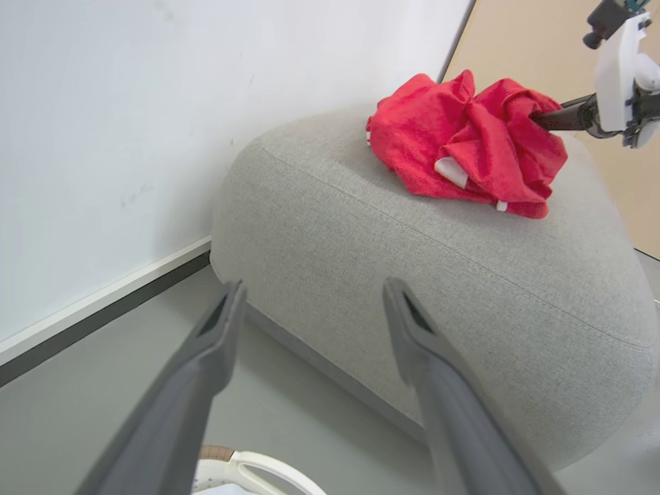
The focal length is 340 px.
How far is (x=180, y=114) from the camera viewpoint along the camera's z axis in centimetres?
45.9

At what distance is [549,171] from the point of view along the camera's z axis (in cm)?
38.6

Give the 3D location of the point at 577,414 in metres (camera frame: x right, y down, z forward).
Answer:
(0.244, 0.164, 0.328)

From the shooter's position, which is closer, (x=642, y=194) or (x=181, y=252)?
(x=181, y=252)

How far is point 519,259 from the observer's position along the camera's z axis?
0.352m

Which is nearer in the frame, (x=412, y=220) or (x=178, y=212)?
(x=412, y=220)

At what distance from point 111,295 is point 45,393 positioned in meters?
0.155

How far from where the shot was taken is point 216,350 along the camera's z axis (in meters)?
0.079

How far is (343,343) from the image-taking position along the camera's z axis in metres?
0.425

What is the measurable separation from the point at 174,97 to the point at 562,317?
1.703 ft

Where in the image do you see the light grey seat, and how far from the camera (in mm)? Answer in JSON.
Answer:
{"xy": [450, 275], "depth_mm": 351}

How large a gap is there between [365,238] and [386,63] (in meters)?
0.780

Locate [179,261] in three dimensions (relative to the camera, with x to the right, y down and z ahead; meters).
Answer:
(-0.277, 0.026, 0.595)

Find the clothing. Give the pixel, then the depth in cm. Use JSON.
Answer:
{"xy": [464, 144], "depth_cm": 37.4}

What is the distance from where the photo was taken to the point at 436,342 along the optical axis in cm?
8.0

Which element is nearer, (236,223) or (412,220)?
(412,220)

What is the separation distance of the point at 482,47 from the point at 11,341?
61.02 inches

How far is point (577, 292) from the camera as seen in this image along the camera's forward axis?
337mm

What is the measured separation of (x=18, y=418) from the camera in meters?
0.369
